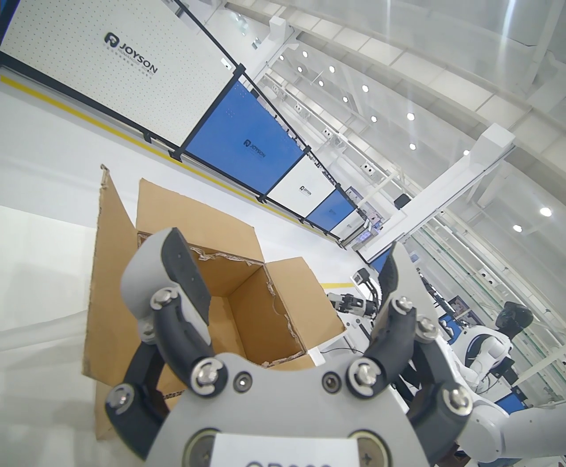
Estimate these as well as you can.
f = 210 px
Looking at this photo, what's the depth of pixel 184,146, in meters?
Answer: I'd estimate 2.298 meters.
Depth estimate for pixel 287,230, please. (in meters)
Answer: Maybe 3.695 meters.
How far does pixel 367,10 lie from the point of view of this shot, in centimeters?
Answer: Its depth is about 621.0 centimeters.
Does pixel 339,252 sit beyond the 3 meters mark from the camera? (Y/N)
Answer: Y.
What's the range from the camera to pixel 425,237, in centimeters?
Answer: I'd estimate 830.0 centimeters.
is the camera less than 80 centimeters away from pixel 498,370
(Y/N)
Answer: N.
